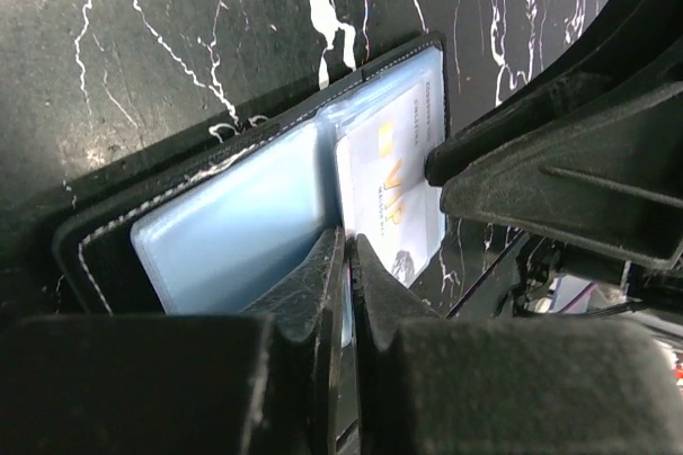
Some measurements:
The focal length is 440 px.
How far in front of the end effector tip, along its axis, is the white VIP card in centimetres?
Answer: 2.0 cm
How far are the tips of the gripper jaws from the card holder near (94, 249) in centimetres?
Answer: 7.8 cm
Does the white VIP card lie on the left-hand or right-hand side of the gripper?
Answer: Right
